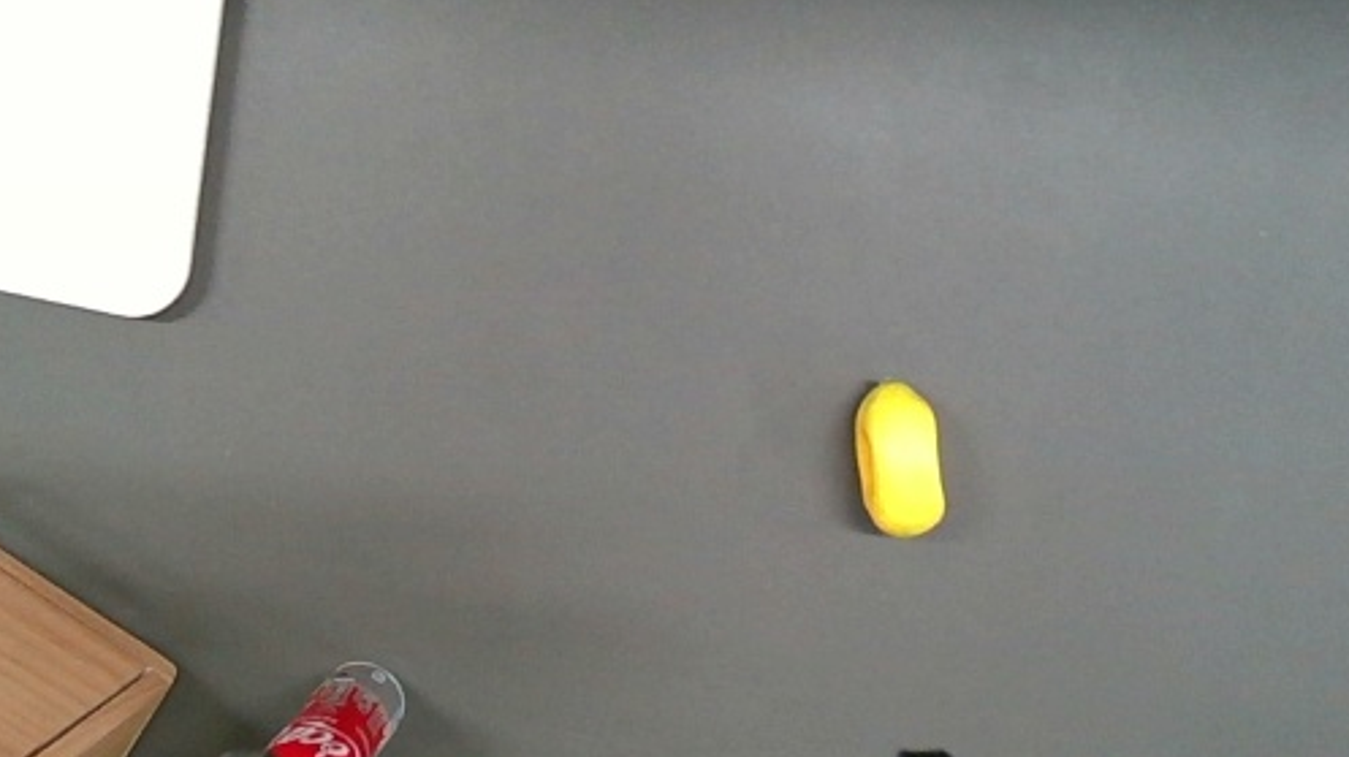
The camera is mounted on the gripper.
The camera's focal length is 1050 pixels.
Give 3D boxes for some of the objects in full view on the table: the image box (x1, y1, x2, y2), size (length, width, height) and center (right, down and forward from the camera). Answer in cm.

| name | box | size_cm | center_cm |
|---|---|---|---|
| yellow object | [855, 383, 945, 537] | [7.5, 4.0, 5.5] | [12.0, 4.2, 57.9] |

